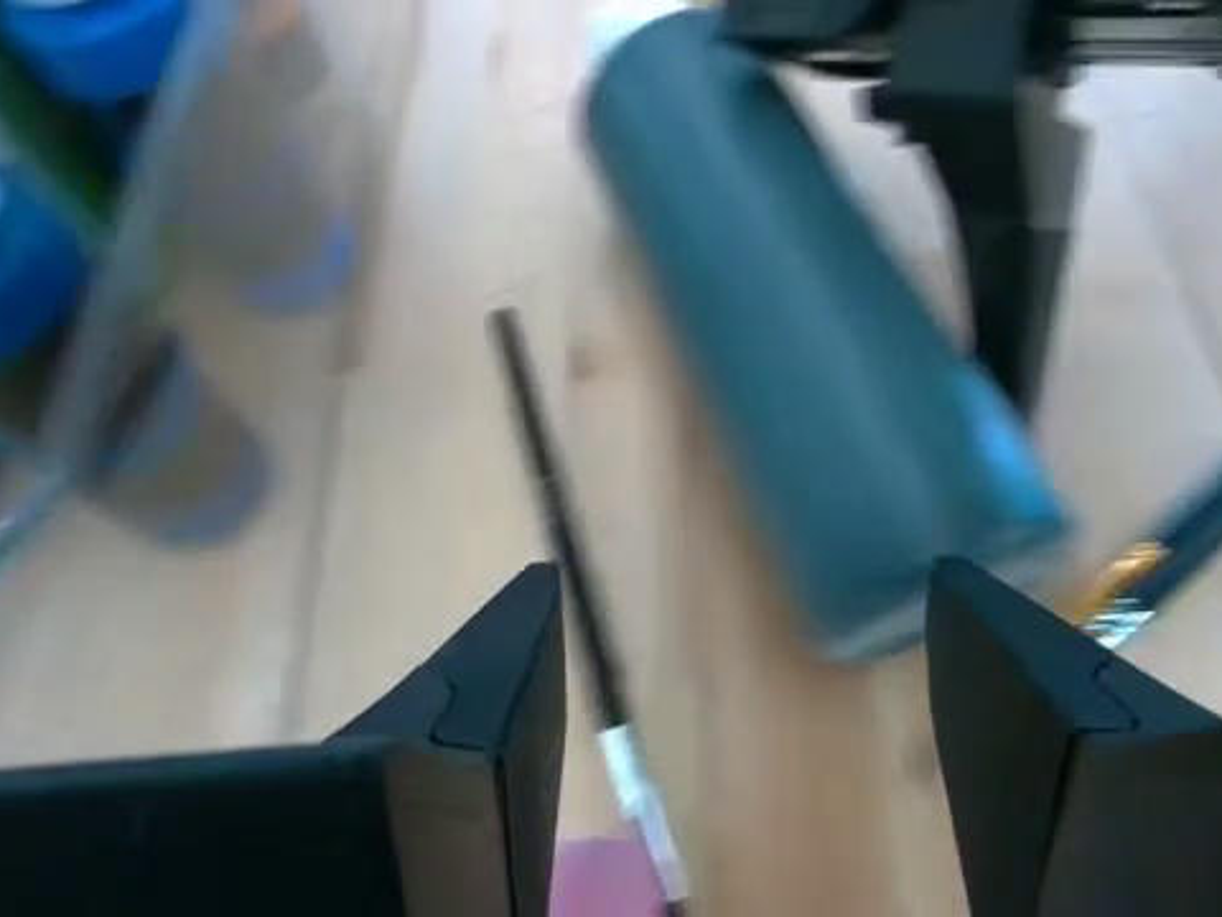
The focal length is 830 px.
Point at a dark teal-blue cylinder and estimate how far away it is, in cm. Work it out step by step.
Location: (813, 383)
Edge pixels: (689, 379), (904, 273)
Size in the image = sqrt((904 - 689)**2 + (379 - 273)**2) = 240 px
Actual size ~ 4.6 cm
Distance from the camera = focal length * actual size / size in the image = 830 * 4.6 / 240 = 15.9 cm
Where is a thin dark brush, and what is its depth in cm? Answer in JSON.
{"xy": [540, 449], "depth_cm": 18.4}
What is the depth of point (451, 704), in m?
0.07
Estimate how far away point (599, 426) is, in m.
0.19
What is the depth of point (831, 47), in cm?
15.6
